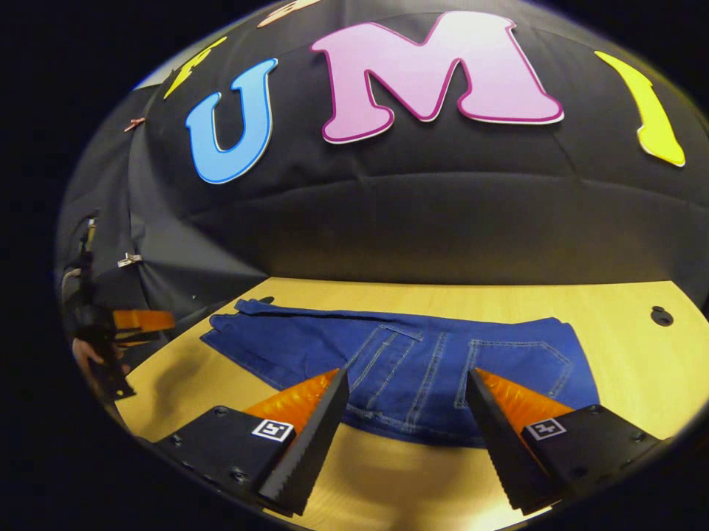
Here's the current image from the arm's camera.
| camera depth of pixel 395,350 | 264 mm |
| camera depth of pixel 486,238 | 332 mm |
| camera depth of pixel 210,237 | 664 mm |
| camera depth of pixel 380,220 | 393 mm |
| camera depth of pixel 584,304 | 240 mm |
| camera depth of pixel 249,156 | 397 mm |
